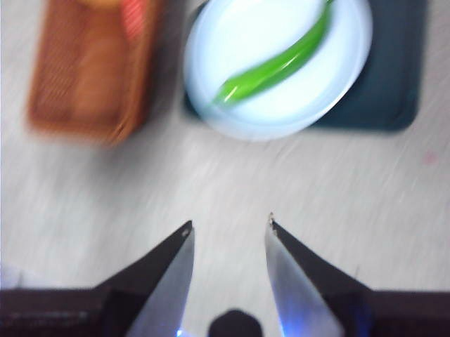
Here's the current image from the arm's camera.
Prompt: From the jaws, how far left or right is the pepper located at (278, 64)?
[A] left by 4.9 centimetres
[B] right by 4.9 centimetres
Response: B

Prompt: In the wrist cam view, is the plate located at (337, 98) up or down from where the gripper points, and by how much?
[A] up by 2.2 centimetres
[B] down by 2.2 centimetres
Response: A

Prompt: Distance from the jaw tips to the pepper located at (278, 64) along the approach axis?
[A] 53.3 centimetres
[B] 24.5 centimetres
[C] 5.2 centimetres
[D] 11.2 centimetres
Response: B

Prompt: What's the left-right separation from the fingertips to the plate located at (337, 98)?
[A] left by 10.5 centimetres
[B] right by 10.5 centimetres
Response: B

Prompt: Advance the TCP 12 centimetres along its approach direction: would it remain short of the plate located at (337, 98)?
[A] Yes
[B] No
Response: A

